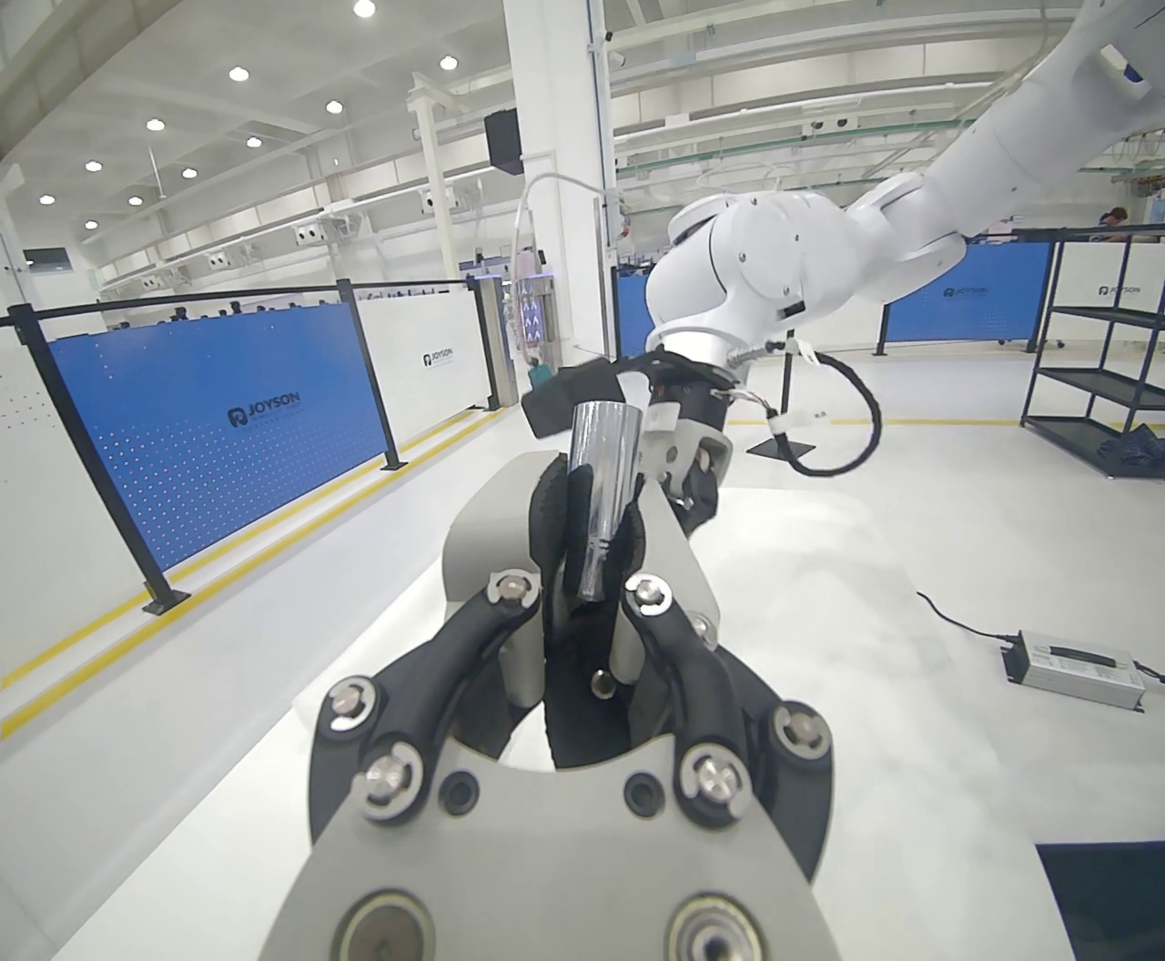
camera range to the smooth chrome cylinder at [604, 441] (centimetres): 11.6
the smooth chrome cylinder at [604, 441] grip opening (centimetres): 1.6
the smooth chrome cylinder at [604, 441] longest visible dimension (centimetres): 5.2
